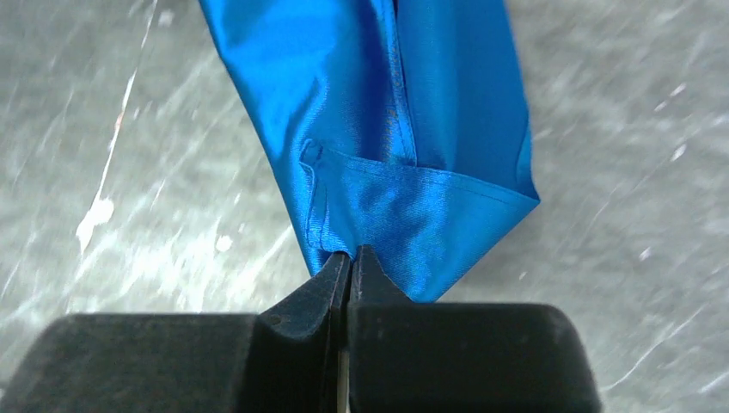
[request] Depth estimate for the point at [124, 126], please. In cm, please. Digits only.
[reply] 22.9
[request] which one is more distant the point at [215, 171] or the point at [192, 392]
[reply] point at [215, 171]
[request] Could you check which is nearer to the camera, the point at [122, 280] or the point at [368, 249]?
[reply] point at [368, 249]
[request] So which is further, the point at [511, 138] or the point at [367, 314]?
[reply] point at [511, 138]
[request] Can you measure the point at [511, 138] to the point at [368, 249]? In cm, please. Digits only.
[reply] 13.6
